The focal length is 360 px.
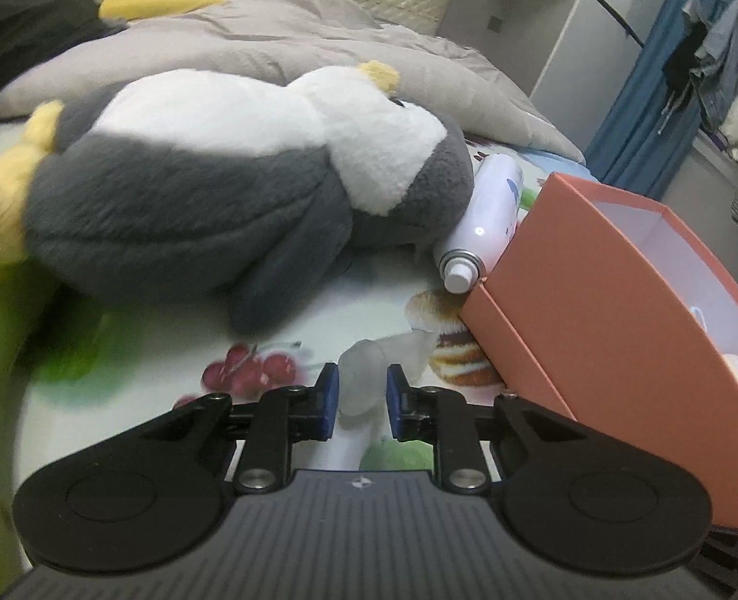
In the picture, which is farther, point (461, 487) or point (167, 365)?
point (167, 365)

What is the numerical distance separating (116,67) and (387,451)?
0.459 metres

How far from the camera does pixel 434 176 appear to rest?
0.646ft

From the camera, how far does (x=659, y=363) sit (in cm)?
12.5

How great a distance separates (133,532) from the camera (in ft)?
0.128

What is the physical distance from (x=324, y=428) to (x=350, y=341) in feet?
0.351

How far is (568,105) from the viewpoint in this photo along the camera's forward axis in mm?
1570

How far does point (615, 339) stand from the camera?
0.147 m

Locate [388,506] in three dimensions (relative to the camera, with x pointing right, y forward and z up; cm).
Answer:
(0.3, 5.4, -3.6)

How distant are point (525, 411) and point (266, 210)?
127 mm

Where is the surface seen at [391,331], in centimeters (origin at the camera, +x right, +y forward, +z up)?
(1.4, 21.8, -1.9)

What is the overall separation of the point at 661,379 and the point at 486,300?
122 mm

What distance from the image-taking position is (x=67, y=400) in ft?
0.395

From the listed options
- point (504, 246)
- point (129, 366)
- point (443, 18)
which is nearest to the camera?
point (129, 366)

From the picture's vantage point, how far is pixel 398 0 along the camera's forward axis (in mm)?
1258

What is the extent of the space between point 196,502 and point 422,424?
70 millimetres

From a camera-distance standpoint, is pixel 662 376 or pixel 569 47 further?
pixel 569 47

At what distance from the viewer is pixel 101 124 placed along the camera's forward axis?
0.385 ft

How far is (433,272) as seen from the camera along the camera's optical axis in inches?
10.40

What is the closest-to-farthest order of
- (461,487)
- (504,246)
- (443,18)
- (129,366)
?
(461,487) → (129,366) → (504,246) → (443,18)

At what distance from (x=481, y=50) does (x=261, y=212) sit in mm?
2118

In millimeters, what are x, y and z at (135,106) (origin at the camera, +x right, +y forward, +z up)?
(-110, 123, 90)
